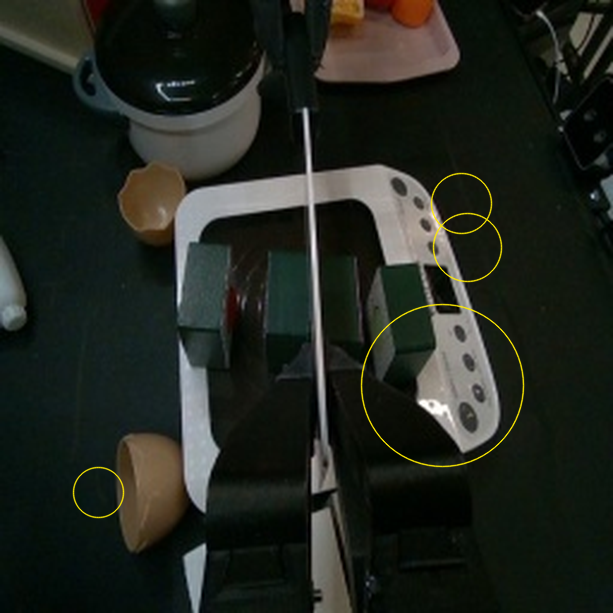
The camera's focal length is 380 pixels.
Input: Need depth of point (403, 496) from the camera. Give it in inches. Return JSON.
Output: {"answer_in": 2.8}
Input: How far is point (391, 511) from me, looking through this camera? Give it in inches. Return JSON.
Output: {"answer_in": 2.8}
